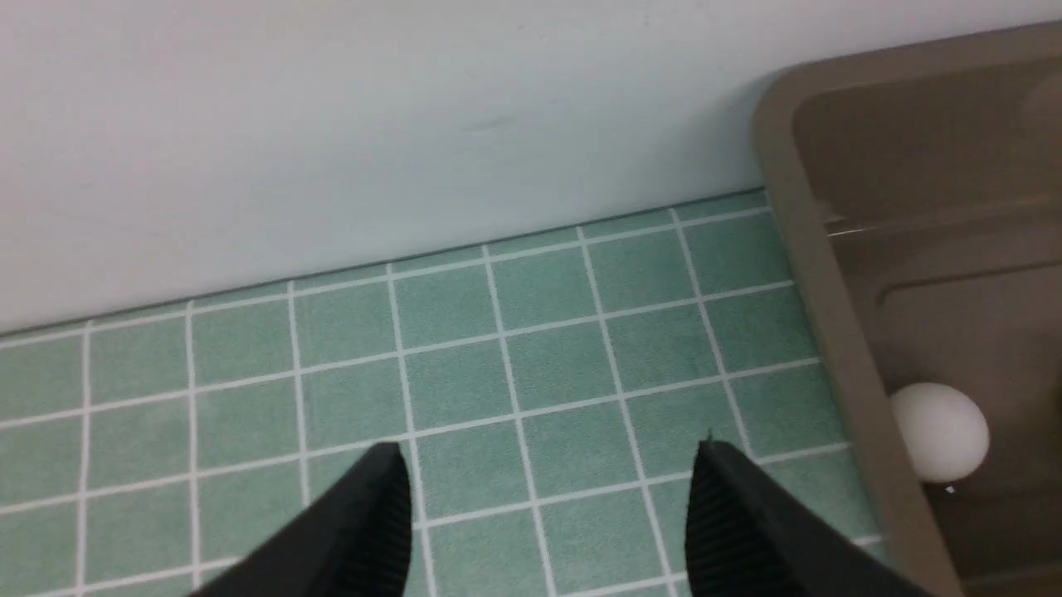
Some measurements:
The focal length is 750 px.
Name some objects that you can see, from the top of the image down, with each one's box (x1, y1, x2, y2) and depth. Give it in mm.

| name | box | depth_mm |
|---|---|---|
| brown plastic tray | [755, 22, 1062, 597] | 353 |
| white ball | [891, 383, 990, 483] | 304 |

